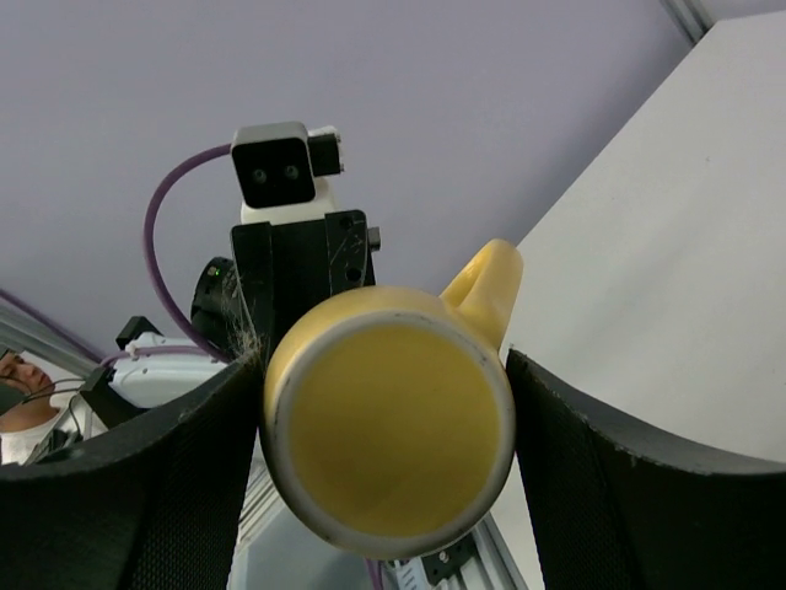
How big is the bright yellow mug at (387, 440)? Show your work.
Actual size ≈ 6.9 cm
Edges: (381, 558), (395, 287)
Apparent size = √((395 - 381)² + (558 - 287)²) = 271 px
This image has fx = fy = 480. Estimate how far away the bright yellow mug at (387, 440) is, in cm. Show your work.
Distance = focal length · actual size / apparent size = 480 · 6.9 / 271 = 12.2 cm
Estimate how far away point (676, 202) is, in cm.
57.5
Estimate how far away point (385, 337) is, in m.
0.115
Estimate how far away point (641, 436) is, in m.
0.081
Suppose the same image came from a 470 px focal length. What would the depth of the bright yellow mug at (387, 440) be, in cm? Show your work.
Distance = focal length · actual size / apparent size = 470 · 6.9 / 271 = 12.0 cm
